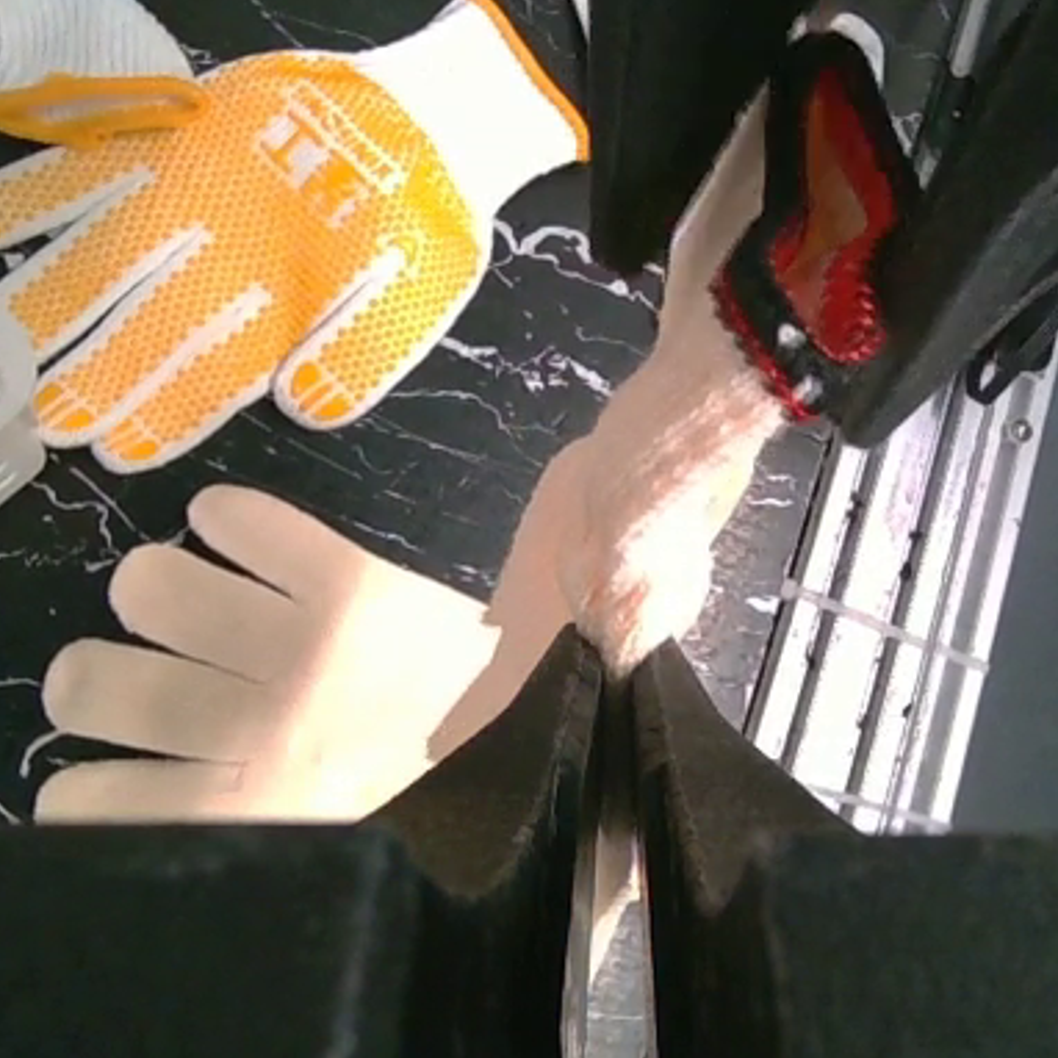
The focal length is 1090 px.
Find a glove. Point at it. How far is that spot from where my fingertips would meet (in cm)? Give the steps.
Where the fingertips would meet: pixel (615, 650), depth ≈ 14.9 cm
Glove: pixel (289, 247), depth ≈ 37.8 cm
Ahead = object depth − fingertip depth = 37.8 − 14.9 = 22.9 cm
Right of the fingertips ≈ -11.5 cm
Down from the fingertips ≈ -11.1 cm
Distance = √(ahead² + right² + down²) = √(22.9² + (-11.5)² + (-11.1)²) = 27.9 cm
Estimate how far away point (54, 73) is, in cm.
34.6
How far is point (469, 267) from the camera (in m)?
0.395
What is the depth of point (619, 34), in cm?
11.7
